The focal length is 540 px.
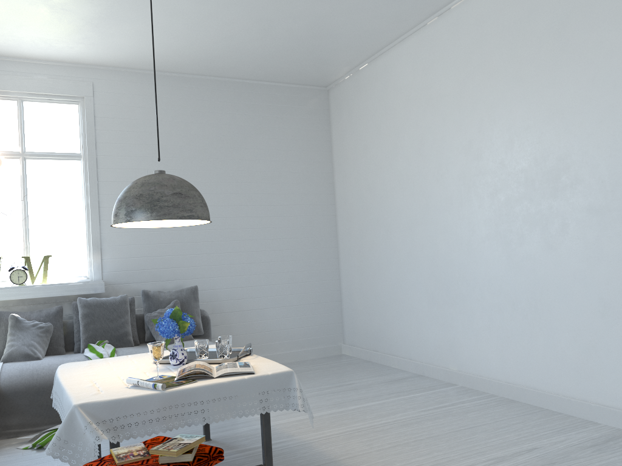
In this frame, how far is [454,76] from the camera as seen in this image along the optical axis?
5.17m

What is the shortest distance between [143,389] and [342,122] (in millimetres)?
5166

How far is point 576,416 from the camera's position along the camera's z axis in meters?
4.09

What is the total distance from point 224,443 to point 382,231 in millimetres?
3279

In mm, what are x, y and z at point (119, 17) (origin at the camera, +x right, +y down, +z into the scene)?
(-1790, -2102, 5030)

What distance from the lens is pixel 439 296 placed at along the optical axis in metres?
5.51

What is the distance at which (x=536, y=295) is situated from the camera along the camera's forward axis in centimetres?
442

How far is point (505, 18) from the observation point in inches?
181

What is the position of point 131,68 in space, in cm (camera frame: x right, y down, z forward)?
(-211, -205, 633)

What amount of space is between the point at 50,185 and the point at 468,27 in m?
4.66

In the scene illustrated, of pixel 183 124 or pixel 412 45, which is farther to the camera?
pixel 183 124

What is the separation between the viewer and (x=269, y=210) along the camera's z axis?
702 centimetres

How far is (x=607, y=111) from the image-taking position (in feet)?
12.4

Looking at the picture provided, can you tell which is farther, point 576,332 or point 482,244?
point 482,244

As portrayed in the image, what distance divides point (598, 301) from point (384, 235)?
9.19ft

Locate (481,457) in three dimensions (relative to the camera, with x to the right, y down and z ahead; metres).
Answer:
(1.08, 1.36, 3.41)

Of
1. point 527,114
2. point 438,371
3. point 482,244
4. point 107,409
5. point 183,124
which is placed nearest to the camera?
point 107,409

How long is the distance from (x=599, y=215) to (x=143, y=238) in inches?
186

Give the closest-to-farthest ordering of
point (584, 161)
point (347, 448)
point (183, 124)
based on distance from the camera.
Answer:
point (347, 448)
point (584, 161)
point (183, 124)

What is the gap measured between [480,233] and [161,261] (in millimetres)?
3632

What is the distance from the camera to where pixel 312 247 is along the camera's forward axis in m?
7.26

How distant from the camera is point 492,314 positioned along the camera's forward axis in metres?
4.85

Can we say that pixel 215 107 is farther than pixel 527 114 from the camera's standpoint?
Yes
